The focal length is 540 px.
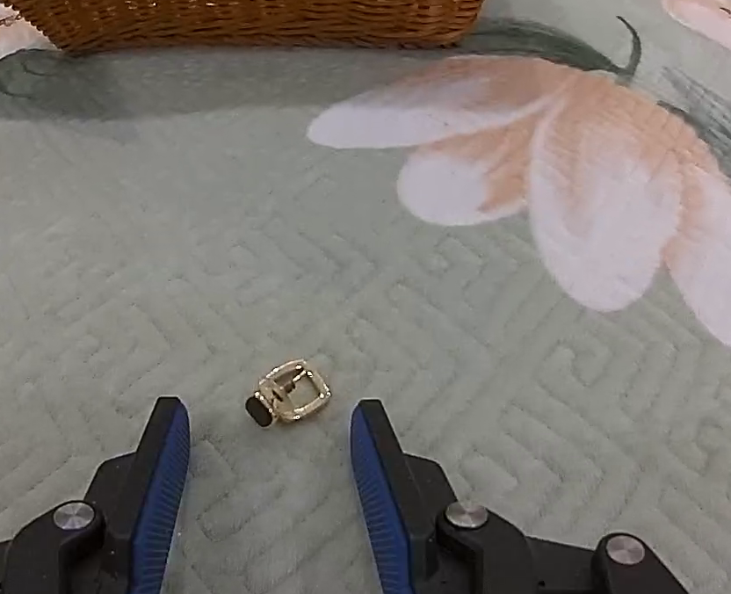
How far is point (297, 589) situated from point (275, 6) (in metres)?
0.24

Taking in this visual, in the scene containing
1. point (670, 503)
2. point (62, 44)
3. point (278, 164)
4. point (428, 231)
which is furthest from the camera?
point (62, 44)

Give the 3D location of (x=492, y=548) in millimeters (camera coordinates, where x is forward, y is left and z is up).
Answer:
(75, -21, -38)

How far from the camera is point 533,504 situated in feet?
0.38

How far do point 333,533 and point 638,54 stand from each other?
0.952 feet

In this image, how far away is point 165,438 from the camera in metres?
0.10

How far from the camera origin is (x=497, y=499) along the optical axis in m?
0.12

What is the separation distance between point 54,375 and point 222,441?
0.05 metres

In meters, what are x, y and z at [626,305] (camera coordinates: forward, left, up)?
(0.149, -0.079, -0.003)

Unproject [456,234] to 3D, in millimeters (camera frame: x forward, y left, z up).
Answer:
(166, -29, 19)

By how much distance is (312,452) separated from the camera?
0.402 feet

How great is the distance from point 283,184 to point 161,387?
0.08 m

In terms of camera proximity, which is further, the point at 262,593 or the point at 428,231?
the point at 428,231

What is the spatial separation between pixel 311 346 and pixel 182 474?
0.05 meters

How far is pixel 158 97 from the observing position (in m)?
0.22

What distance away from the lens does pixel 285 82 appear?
0.741ft

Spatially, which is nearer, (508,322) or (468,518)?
(468,518)

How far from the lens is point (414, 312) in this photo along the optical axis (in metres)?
0.15

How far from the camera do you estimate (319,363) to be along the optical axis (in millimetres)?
138

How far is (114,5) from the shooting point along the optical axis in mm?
227

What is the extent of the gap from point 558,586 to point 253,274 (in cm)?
11.8

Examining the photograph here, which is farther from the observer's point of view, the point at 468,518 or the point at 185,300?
the point at 185,300

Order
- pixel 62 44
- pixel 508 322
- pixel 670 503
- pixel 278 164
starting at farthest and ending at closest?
pixel 62 44
pixel 278 164
pixel 508 322
pixel 670 503
